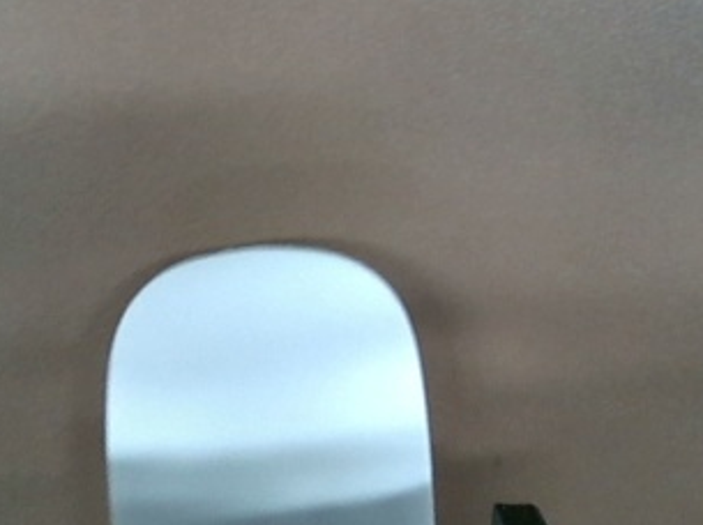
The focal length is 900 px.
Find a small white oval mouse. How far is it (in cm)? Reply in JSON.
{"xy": [268, 420], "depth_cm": 16.4}
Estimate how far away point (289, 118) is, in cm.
16.8
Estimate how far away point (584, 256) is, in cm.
17.0
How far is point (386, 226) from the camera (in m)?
0.170
